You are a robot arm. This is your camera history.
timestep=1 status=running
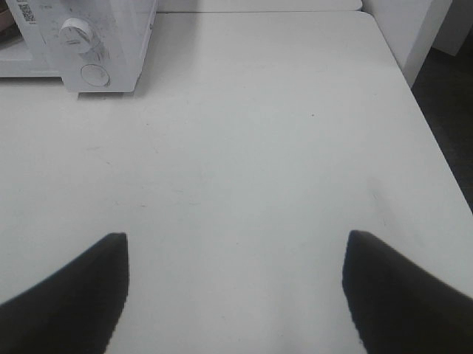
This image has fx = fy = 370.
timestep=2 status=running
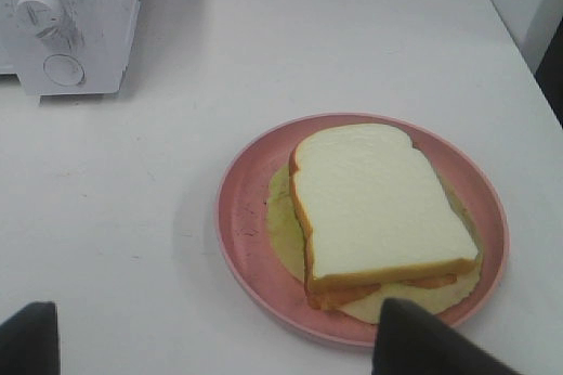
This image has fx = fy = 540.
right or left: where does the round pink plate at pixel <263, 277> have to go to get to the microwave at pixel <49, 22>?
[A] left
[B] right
A
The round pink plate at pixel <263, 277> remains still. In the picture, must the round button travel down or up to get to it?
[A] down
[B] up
A
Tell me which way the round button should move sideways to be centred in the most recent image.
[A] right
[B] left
A
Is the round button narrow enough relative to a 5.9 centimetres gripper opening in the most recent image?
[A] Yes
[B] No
A
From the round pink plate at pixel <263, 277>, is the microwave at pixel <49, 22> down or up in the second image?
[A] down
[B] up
B
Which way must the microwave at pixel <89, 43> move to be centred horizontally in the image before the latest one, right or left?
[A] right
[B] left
A
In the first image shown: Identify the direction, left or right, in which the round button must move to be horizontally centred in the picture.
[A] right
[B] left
A
